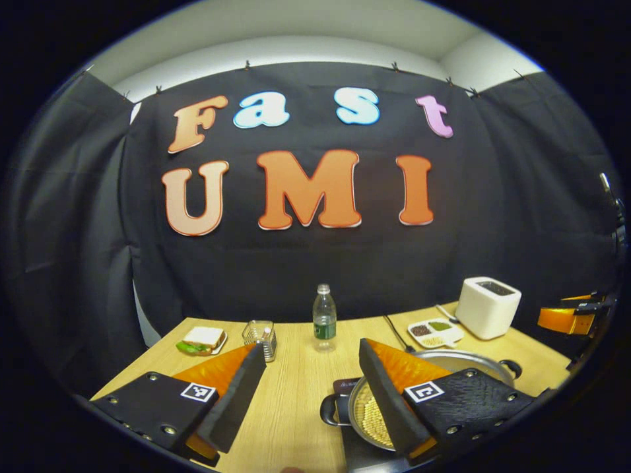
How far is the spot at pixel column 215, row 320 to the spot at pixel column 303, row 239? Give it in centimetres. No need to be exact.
54 centimetres.
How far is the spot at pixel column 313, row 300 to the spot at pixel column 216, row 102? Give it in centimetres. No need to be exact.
103 centimetres.
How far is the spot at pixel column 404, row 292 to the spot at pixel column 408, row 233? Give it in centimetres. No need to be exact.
27 centimetres.
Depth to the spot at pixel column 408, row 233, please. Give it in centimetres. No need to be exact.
77 centimetres.
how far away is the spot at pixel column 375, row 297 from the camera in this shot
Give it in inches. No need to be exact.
31 inches.
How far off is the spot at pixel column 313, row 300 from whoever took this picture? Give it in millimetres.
764 millimetres.
